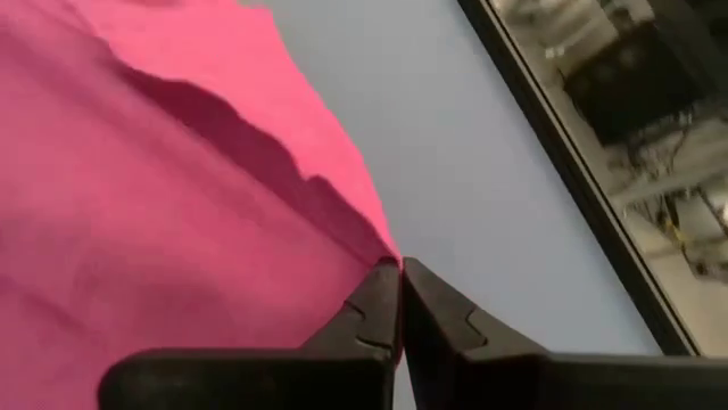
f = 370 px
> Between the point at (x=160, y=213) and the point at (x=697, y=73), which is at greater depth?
The farther one is the point at (x=697, y=73).
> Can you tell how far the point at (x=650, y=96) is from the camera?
I'd say 2.06 m.
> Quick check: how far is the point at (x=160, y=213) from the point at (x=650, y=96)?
About 2.62 m.
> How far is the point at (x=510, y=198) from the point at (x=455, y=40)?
It comes to 0.15 m.
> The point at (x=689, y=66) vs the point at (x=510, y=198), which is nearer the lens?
The point at (x=510, y=198) is in front.
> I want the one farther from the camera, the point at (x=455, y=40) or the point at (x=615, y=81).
The point at (x=615, y=81) is deeper.
